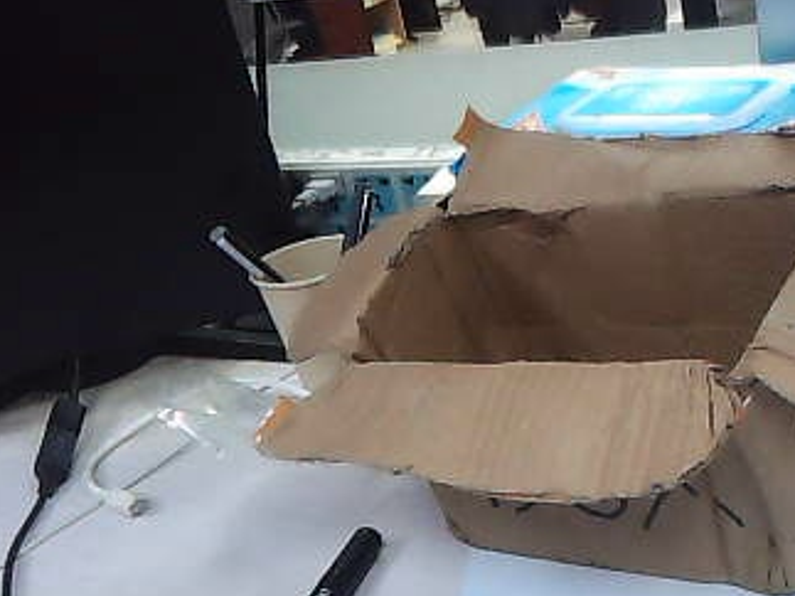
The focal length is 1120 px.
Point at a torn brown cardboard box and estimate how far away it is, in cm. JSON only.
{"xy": [710, 397], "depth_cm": 38.6}
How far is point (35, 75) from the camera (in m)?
0.647
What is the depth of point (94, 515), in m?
0.652
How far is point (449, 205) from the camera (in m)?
0.541
